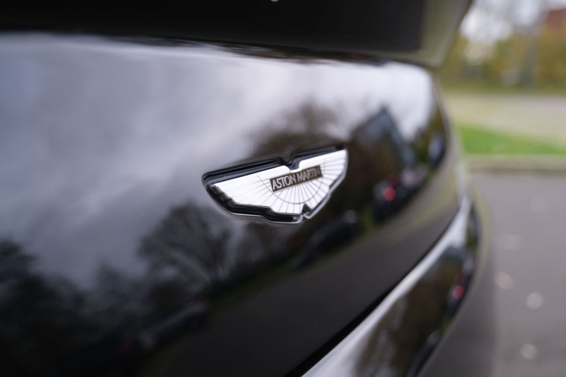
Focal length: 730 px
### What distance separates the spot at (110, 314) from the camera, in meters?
0.462 m

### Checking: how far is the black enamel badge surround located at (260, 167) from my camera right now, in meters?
0.542 m

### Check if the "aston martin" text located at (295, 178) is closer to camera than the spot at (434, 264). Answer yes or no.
yes

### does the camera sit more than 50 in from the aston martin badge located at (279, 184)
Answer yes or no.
no

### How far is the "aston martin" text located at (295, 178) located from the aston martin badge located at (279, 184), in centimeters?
2.0 cm

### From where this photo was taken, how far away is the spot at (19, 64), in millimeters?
449 mm

